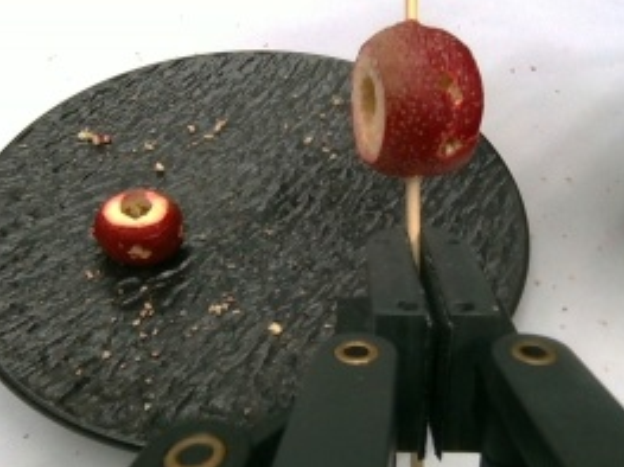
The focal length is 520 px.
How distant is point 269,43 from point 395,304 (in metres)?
0.282

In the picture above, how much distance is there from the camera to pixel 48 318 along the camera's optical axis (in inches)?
6.64

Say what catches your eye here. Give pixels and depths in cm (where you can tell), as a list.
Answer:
- thin wooden skewer [411, 212]
- black plate [247, 266]: 19.5 cm

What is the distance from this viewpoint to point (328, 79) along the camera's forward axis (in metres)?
0.266

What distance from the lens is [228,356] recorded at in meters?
0.165

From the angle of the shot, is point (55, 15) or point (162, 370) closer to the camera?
point (162, 370)

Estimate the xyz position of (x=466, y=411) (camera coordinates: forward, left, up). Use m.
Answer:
(0.076, -0.024, -0.027)

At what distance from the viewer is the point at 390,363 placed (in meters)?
0.069

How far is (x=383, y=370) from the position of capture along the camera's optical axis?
6.7cm

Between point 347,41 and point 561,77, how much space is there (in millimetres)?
138

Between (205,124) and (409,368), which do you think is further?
(205,124)

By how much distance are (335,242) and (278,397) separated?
0.232 feet

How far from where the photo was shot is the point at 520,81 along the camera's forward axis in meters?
0.309

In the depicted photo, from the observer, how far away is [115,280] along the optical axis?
0.611 feet

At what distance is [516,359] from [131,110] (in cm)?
22.2

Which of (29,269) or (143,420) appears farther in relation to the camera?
(29,269)

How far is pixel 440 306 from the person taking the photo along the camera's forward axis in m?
0.080

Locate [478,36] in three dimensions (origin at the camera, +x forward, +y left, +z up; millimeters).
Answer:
(346, -114, 135)
